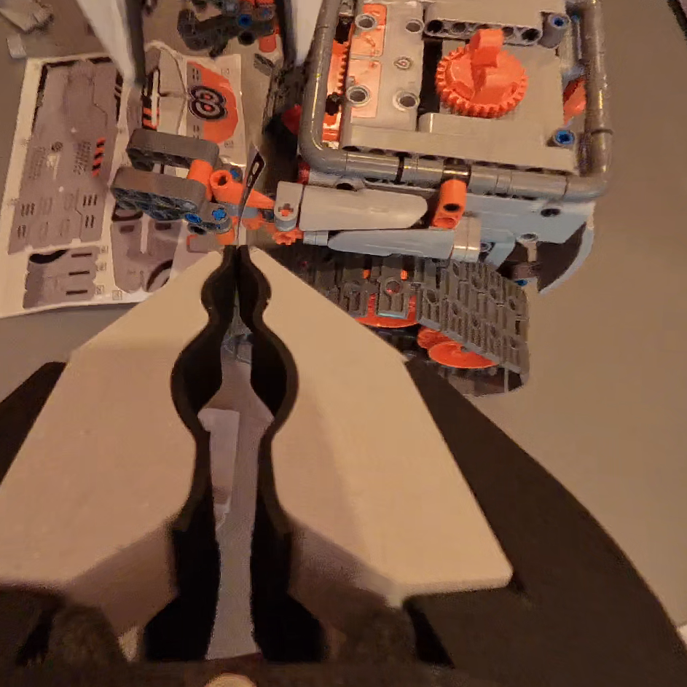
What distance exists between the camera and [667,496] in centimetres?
28.4

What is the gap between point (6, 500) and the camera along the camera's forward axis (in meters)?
0.066

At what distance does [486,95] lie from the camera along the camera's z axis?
194 millimetres

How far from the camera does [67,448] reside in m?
0.074

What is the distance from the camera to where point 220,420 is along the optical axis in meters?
0.258

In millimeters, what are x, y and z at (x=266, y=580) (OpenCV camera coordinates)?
(-35, 95, 244)

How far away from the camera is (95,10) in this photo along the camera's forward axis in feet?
0.356

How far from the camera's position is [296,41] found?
0.119 metres

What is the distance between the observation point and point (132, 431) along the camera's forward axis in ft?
0.257

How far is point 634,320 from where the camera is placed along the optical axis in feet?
1.020
